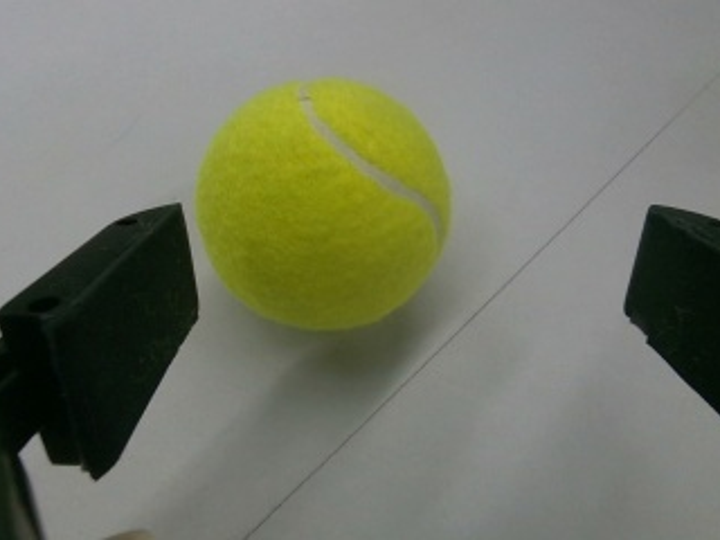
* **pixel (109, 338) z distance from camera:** 7 centimeters.
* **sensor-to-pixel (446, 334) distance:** 15 centimeters.
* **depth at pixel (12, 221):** 16 centimeters.
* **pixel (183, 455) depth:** 13 centimeters.
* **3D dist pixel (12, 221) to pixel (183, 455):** 10 centimeters.
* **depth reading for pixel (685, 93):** 22 centimeters.
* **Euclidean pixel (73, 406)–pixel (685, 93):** 26 centimeters.
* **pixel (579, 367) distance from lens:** 15 centimeters.
